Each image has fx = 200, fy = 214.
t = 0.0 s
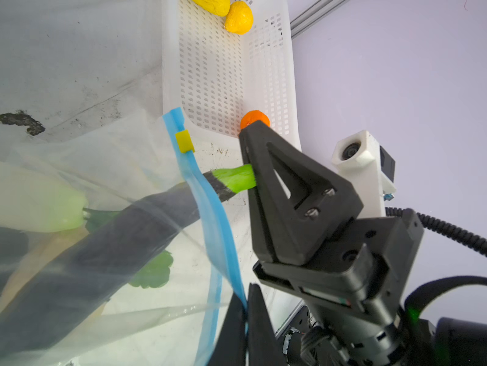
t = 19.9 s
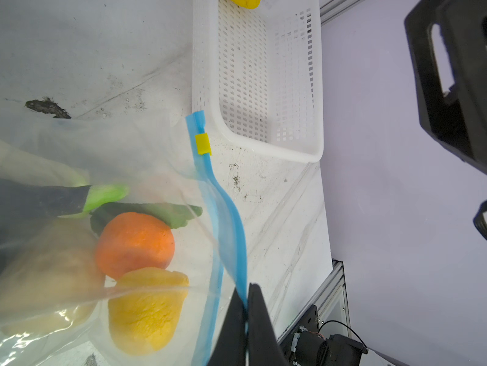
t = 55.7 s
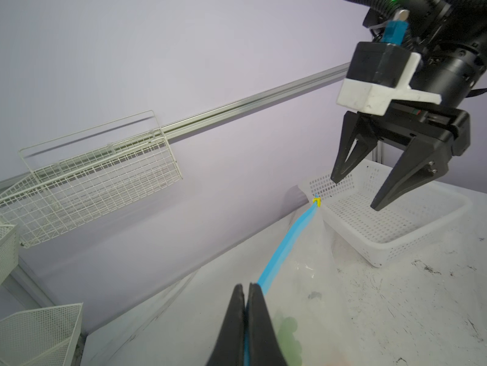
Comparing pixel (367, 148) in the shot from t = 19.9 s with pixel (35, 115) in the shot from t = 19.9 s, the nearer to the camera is pixel (35, 115) in the shot from t = 19.9 s.
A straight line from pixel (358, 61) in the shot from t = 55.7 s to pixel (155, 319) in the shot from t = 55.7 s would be 63.8cm long.
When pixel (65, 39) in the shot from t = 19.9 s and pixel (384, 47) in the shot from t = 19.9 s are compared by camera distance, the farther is pixel (384, 47) in the shot from t = 19.9 s.
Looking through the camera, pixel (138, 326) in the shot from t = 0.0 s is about 26.7cm away.
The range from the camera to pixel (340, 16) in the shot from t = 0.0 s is 56.2cm.
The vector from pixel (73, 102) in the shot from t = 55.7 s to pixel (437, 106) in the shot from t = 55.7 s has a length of 58.3cm.
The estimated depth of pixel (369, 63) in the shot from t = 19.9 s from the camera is 54.3cm.
